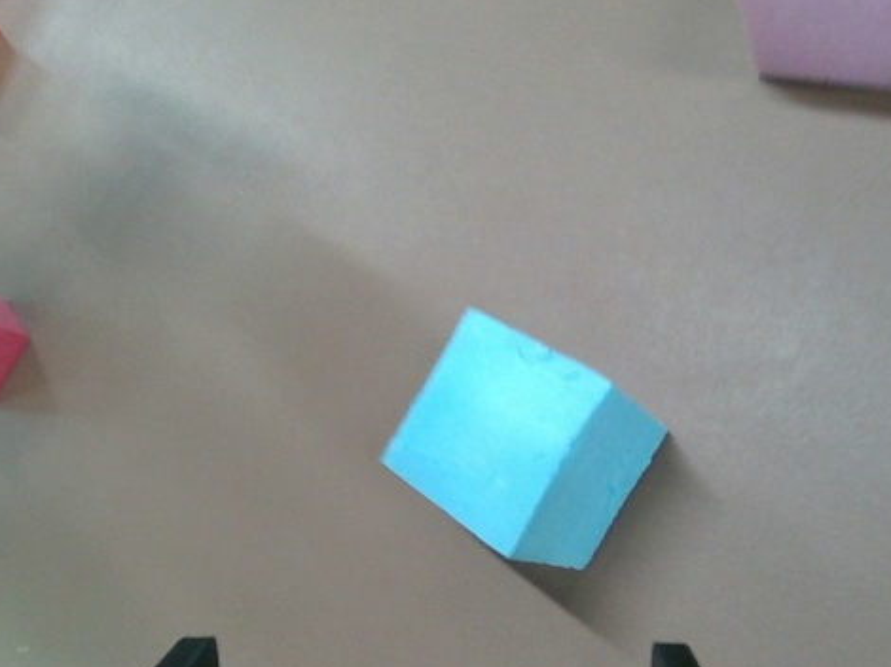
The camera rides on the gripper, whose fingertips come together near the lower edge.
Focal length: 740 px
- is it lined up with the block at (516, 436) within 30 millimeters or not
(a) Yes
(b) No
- b
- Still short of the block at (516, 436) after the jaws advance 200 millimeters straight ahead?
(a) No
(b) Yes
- a
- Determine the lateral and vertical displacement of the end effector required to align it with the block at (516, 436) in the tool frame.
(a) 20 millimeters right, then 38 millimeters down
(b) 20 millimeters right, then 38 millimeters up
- b
